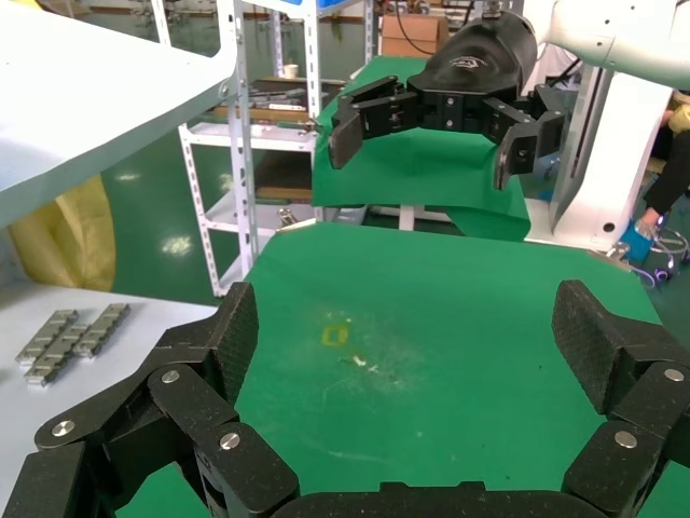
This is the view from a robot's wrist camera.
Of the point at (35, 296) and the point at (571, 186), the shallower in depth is the point at (35, 296).
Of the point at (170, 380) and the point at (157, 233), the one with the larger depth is the point at (157, 233).
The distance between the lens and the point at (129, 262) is 2100 millimetres.
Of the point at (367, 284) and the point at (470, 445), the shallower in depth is the point at (470, 445).
